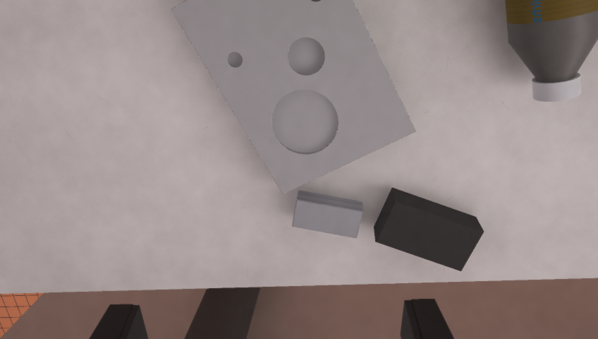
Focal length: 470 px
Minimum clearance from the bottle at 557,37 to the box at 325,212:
6 in
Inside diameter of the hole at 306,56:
1 in
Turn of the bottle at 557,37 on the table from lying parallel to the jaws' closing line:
78°
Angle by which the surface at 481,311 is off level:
90°
